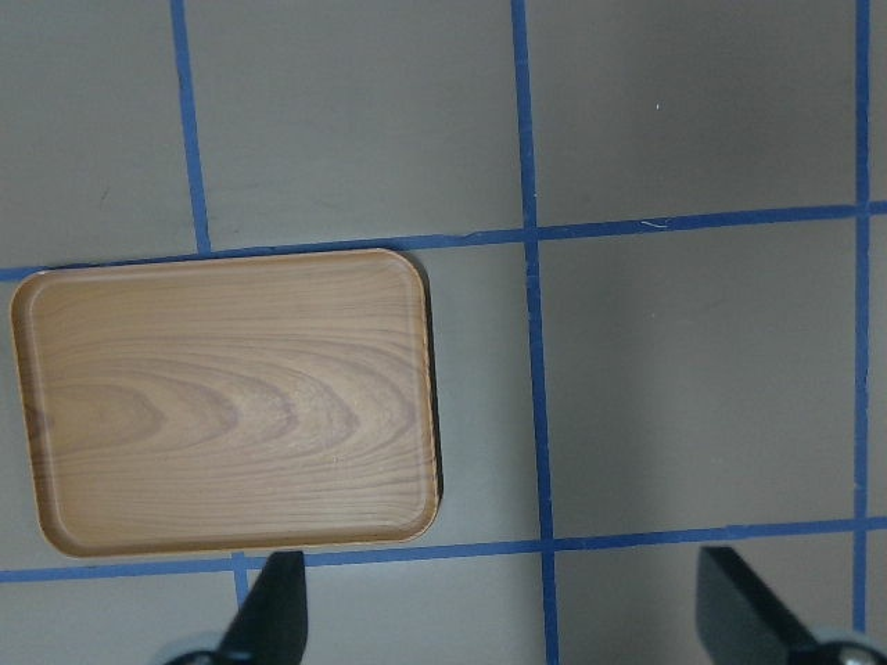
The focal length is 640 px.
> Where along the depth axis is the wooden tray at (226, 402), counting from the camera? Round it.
Approx. 49 centimeters
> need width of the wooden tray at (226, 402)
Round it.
Approx. 31 centimeters
